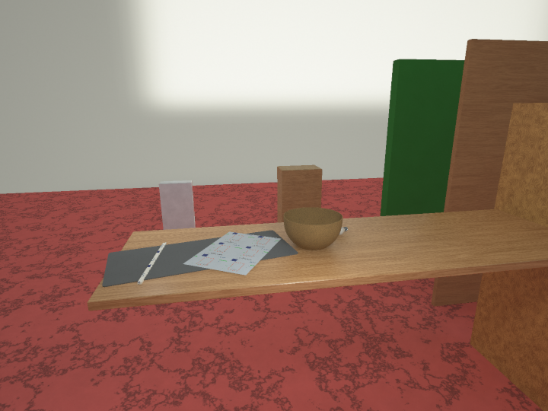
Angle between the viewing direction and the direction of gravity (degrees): 74°
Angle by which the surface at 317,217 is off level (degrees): 80°
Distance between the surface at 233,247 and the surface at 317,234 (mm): 290 mm
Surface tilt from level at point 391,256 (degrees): 0°
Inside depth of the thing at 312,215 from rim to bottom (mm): 96 mm
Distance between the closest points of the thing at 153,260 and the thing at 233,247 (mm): 89 mm
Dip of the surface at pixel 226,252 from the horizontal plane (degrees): 0°
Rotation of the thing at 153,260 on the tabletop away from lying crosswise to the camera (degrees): 86°
